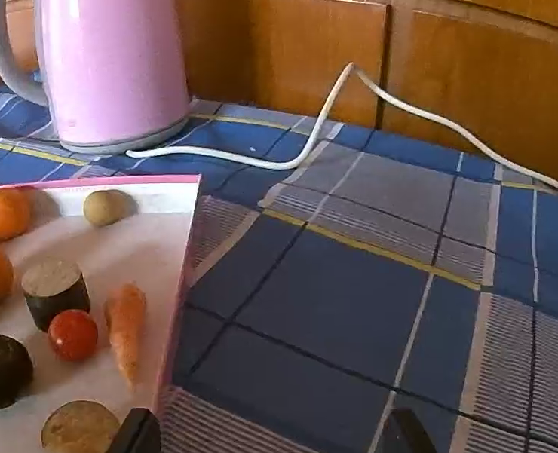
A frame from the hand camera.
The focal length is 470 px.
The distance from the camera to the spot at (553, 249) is 33.4cm.
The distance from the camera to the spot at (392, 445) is 10.1cm.
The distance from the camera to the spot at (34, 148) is 44.8cm.
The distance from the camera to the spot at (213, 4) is 52.7cm.
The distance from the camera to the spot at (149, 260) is 28.9cm.
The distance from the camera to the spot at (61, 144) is 44.5cm.
